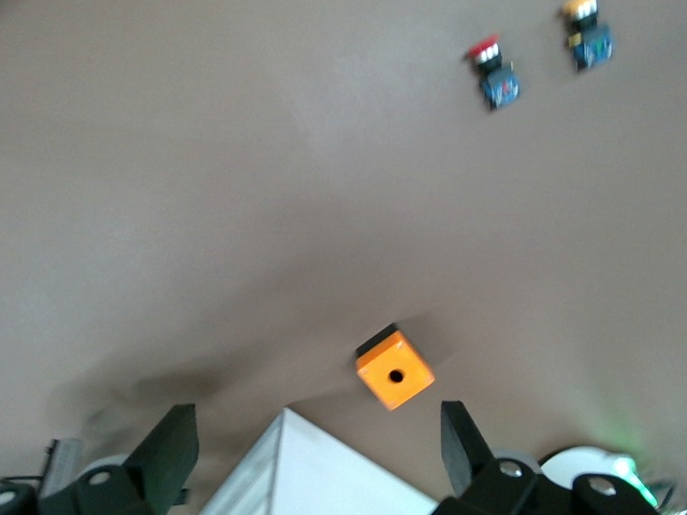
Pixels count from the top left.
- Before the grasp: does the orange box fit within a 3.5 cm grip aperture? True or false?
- False.
